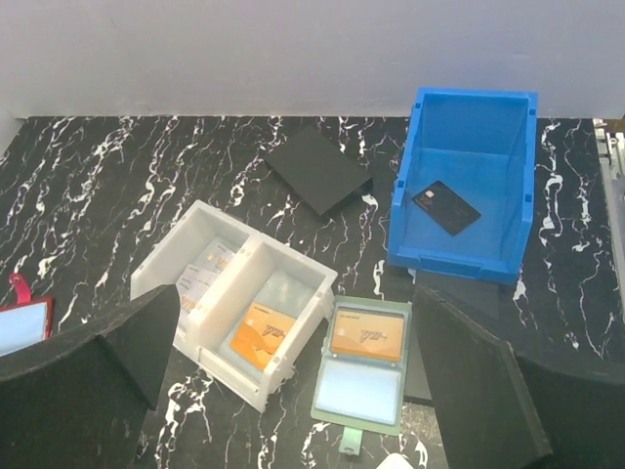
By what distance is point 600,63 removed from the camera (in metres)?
0.594

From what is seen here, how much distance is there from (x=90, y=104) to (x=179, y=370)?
0.609 meters

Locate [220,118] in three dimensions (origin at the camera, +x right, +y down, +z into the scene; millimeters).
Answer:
(-177, -221, 805)

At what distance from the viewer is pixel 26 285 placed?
675mm

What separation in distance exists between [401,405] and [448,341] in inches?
16.31

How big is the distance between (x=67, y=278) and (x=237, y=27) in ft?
1.585

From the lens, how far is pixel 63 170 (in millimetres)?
809

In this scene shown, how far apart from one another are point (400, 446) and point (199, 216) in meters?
0.396

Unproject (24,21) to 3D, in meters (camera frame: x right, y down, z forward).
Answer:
(-0.494, -0.366, 0.708)

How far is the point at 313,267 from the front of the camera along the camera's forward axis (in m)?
0.519

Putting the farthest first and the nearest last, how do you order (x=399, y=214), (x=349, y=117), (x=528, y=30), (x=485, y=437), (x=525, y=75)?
(x=349, y=117) > (x=525, y=75) > (x=528, y=30) > (x=399, y=214) > (x=485, y=437)

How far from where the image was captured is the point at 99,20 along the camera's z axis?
0.681m

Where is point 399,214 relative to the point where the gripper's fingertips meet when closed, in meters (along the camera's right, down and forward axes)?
(0.110, -0.044, 0.359)

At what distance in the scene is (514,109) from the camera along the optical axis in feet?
1.872

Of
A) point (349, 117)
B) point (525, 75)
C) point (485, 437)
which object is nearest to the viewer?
point (485, 437)

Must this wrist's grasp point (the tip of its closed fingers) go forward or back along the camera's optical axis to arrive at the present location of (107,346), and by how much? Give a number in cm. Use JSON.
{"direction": "back", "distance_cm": 5.6}

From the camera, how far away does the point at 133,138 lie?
822 millimetres

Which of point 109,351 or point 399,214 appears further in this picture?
point 399,214

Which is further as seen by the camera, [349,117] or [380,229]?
[349,117]

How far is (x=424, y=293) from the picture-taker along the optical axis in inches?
5.40

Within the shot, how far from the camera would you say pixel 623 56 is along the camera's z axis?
579mm

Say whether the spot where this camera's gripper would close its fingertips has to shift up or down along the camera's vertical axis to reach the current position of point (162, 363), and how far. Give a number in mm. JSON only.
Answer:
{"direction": "down", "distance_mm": 20}

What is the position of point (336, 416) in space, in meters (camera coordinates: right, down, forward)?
(0.028, 0.214, 0.494)

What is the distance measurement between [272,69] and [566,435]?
715mm

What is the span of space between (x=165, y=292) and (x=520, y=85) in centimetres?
67.1

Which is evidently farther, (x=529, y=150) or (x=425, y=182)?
(x=425, y=182)

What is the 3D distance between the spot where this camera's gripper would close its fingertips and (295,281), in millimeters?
451
